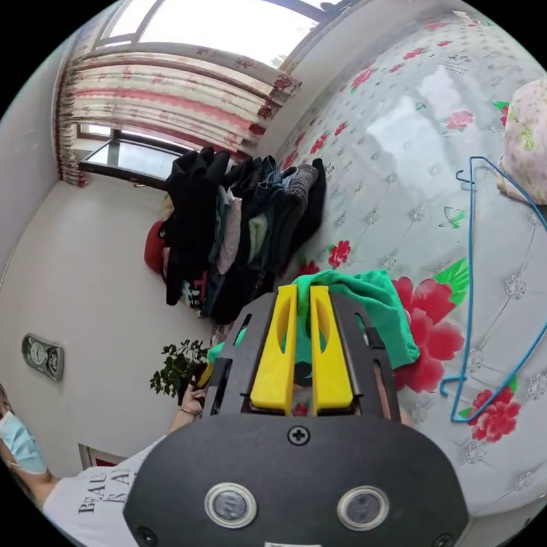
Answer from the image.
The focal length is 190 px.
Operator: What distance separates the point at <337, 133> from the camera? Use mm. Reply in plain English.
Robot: The point at <337, 133> sits 731 millimeters from the camera.
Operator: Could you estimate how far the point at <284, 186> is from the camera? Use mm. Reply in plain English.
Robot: The point at <284, 186> is at a depth of 545 millimeters.
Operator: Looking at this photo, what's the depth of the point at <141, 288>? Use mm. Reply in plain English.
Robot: The estimated depth of the point at <141, 288> from the camera is 1505 millimeters.
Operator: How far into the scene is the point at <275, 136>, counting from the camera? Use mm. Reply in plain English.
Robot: The point at <275, 136> has a depth from the camera of 1433 millimeters.
